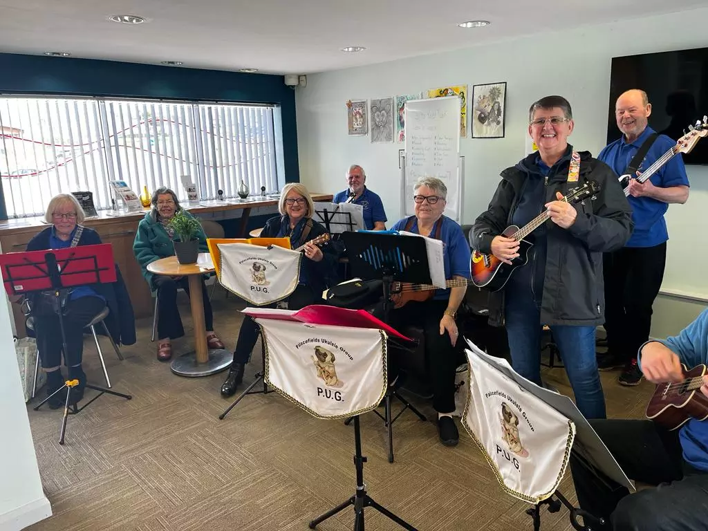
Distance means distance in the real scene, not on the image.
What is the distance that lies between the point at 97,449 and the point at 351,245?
163cm

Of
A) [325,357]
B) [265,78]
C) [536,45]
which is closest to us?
[325,357]

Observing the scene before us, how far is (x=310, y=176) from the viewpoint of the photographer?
6465 mm

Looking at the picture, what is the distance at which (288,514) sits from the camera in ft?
6.77

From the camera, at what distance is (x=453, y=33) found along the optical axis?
153 inches

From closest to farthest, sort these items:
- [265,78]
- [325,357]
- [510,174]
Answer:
[325,357]
[510,174]
[265,78]

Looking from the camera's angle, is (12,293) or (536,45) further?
(536,45)

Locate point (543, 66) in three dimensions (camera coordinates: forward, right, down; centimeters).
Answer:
(405, 150, -157)

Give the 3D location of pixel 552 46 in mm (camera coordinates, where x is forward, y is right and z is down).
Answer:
(3965, 1532, -1687)

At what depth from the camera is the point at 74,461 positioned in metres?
2.47

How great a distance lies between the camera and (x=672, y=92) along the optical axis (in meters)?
3.32

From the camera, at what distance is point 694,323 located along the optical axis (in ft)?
4.88

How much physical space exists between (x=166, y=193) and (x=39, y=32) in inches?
51.9

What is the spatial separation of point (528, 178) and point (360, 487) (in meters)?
1.34

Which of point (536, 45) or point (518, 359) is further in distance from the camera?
point (536, 45)

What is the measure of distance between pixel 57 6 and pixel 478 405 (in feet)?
9.83

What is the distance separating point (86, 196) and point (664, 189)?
14.9ft

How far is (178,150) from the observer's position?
548 centimetres

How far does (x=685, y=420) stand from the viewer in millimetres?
1391

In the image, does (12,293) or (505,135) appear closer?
(12,293)

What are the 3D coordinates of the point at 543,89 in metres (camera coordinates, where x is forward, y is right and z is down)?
(4.10, 1.51, -1.40)

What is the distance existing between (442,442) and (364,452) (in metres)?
0.39

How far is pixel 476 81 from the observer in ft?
14.8
